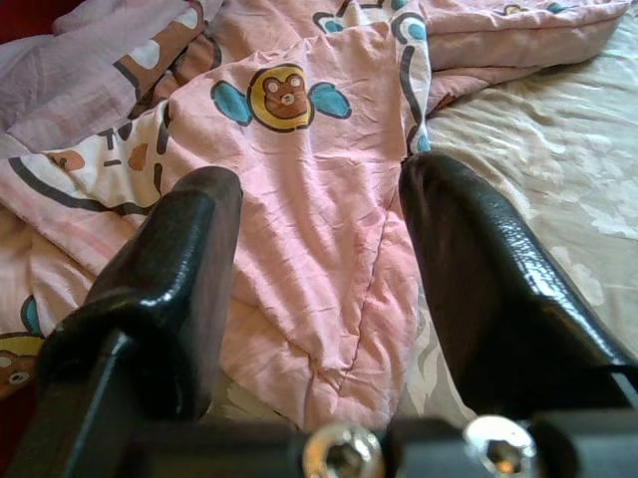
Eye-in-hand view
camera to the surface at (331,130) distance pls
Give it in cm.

Maybe 39.8 centimetres.

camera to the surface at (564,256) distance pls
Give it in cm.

I'd estimate 38.5 centimetres.

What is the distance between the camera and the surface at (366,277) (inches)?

The camera is 13.4 inches from the surface at (366,277).

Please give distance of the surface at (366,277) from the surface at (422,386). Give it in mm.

98 millimetres or so.

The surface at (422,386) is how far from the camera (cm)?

I'd say 31.3 centimetres.

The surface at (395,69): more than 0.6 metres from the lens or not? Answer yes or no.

No.

